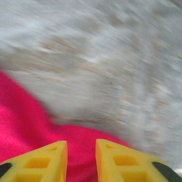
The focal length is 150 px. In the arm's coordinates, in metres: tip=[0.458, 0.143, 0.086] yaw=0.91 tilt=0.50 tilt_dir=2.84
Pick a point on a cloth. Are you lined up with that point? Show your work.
Cloth: at (23, 114)
Spot straight below the gripper: (92, 127)
Error right in the image ≈ -0.071 m
Error up in the image ≈ 0.015 m
Image right, in the arm's axes = (cos(yaw), sin(yaw)) = (cos(0.91), sin(0.91)) = (0.614, 0.790)
Image up, in the arm's axes = (-sin(yaw), cos(yaw)) = (-0.790, 0.614)
Move = error right × image right + error up × image up = -0.071 × (0.614, 0.790) + 0.015 × (-0.790, 0.614) = (-0.055, -0.047) m
Goal = tip + move = (0.458, 0.143) + (-0.055, -0.047) = (0.403, 0.096) m
Length of the move = √((-0.055)² + (-0.047)²) = 0.072 m
Lined up (within 0.02 m)? 0.072 ≥ 0.02, so no
